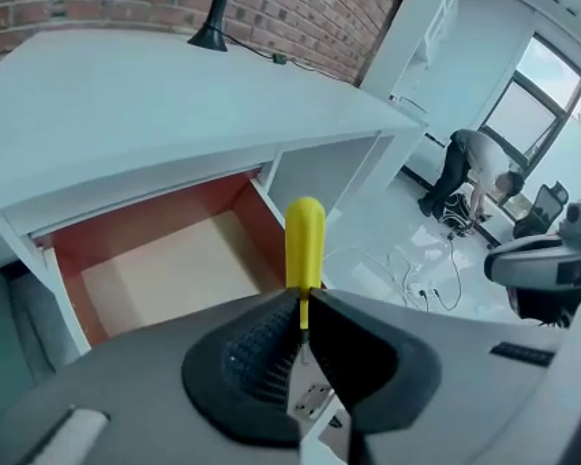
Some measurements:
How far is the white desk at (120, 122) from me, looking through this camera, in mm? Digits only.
96

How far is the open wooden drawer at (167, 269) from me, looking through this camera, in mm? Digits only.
297

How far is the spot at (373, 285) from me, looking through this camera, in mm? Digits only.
1085

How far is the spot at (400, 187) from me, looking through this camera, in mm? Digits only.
2082

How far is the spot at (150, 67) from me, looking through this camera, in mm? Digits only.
166

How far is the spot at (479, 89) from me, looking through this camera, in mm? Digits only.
1422

